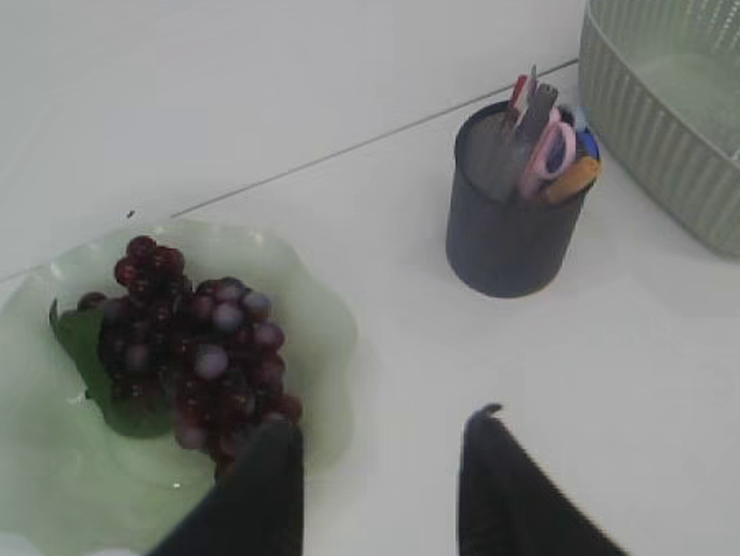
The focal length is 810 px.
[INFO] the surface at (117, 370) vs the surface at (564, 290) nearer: the surface at (117, 370)
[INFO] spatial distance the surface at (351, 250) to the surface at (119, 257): 152 mm
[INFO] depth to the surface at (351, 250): 552 mm
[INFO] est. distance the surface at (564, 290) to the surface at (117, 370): 285 mm
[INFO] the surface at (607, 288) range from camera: 534 mm
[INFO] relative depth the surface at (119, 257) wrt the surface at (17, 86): -146 mm
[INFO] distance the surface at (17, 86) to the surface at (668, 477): 546 mm
